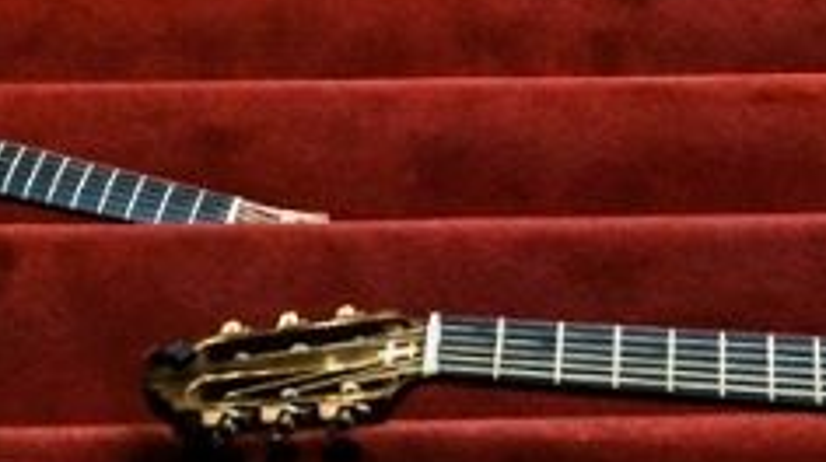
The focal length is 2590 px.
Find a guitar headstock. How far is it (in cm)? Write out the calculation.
Pixel: (285, 376)
Opposite edges: (145, 397), (421, 355)
Size in the image = √((421 − 145)² + (397 − 355)²) = 279 px
Physical size ≈ 18.0 cm
Depth = focal length × physical size / size in the image = 2590 × 18.0 / 279 = 167.1 cm
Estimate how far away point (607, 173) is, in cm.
205.6
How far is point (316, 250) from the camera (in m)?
1.893
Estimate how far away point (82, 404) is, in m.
1.840
